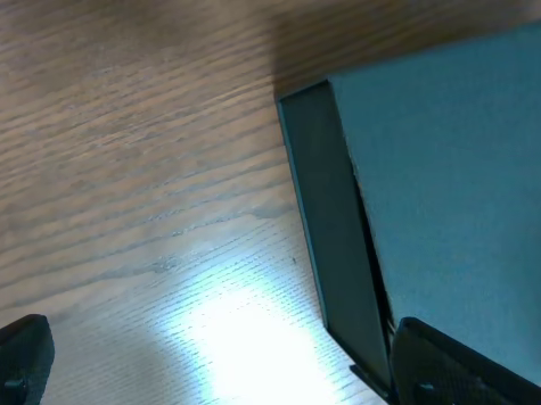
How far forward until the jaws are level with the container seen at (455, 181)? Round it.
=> 4 inches.
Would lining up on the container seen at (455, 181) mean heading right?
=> Yes.
